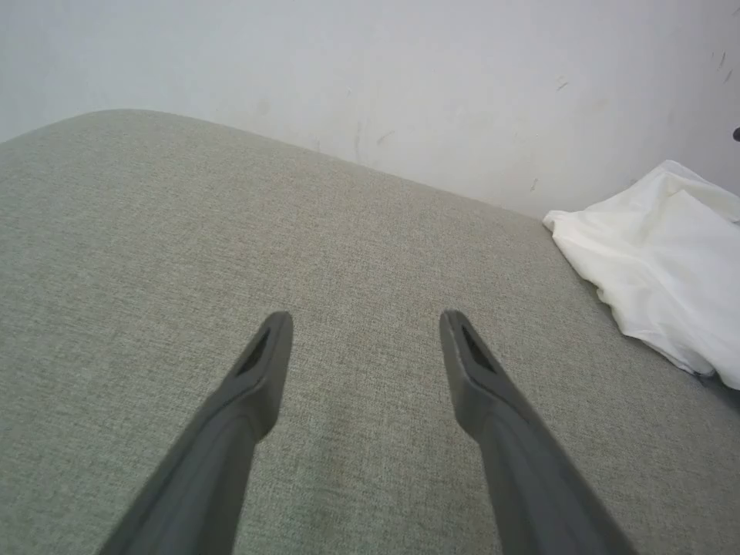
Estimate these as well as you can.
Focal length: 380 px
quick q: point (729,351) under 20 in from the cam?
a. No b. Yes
b
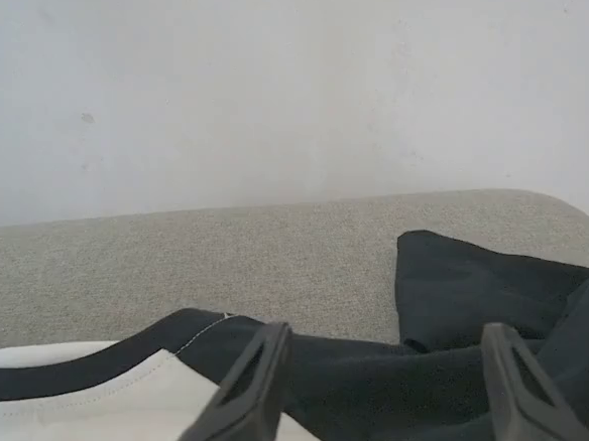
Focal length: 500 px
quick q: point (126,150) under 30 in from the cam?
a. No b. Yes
b
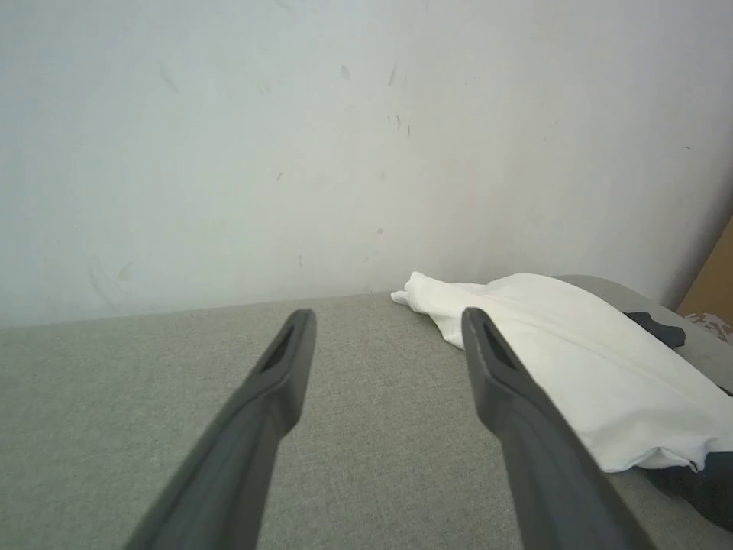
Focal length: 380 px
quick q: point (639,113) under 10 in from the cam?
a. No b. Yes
a
